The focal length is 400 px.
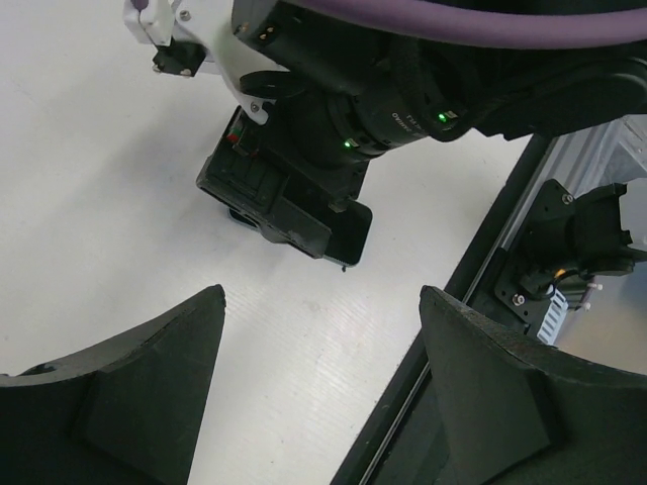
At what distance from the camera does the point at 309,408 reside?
0.383 m

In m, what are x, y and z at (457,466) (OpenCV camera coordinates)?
(0.036, 0.060, 0.109)

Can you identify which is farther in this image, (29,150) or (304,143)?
(29,150)

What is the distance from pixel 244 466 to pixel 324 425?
0.082 m

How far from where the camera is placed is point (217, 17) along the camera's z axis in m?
0.198

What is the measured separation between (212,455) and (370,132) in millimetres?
307

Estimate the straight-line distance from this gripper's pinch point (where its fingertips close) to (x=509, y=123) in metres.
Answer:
0.102

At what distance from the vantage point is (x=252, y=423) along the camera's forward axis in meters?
0.363

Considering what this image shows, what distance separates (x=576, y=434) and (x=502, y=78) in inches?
5.21

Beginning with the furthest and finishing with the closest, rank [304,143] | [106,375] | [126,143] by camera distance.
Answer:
[126,143], [304,143], [106,375]

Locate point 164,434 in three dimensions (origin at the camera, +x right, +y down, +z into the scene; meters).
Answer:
(-0.039, 0.045, 0.095)

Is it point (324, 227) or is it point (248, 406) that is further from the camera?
point (248, 406)

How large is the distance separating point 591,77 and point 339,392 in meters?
0.343

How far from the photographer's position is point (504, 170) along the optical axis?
51.9 centimetres

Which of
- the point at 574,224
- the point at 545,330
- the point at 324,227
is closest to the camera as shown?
the point at 324,227

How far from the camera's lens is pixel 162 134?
1.234 feet

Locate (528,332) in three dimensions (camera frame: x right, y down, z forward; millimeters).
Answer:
(245, 102, 476)

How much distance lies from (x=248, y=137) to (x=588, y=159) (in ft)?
1.825

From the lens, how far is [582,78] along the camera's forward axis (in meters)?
0.127

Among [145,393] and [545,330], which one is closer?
[145,393]

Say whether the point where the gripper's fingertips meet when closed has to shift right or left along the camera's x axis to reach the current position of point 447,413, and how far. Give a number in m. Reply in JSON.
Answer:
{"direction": "right", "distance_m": 0.038}

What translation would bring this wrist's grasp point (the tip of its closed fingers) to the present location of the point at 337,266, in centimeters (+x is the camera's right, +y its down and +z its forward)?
(1.4, 0.1, 26.6)

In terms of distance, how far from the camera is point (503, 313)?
476 millimetres

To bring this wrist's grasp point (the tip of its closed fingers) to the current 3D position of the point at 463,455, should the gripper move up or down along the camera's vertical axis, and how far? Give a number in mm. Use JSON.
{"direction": "down", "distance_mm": 37}

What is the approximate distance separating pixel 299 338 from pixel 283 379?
1.61 inches

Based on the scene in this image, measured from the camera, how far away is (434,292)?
13.4 centimetres

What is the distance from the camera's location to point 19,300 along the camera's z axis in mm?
316
